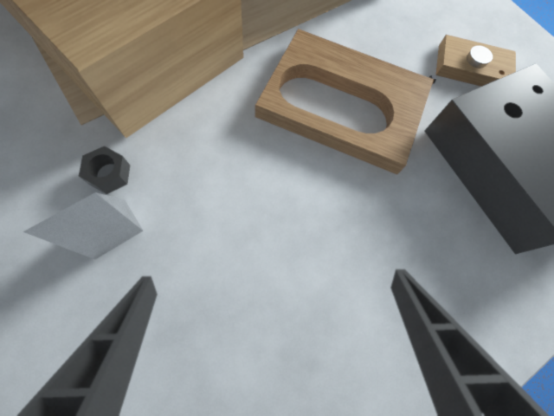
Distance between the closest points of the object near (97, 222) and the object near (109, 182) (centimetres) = 1.1
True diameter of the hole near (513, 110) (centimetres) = 1.6
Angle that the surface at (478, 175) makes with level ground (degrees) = 90
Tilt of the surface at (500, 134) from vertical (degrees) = 90
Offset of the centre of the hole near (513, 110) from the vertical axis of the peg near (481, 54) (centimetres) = 8.7
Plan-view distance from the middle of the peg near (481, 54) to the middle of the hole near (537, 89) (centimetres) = 6.6
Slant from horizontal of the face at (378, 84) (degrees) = 1
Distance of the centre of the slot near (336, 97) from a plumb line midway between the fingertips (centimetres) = 19.1
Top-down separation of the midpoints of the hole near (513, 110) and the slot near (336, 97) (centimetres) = 14.4
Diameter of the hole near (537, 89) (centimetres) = 1.0
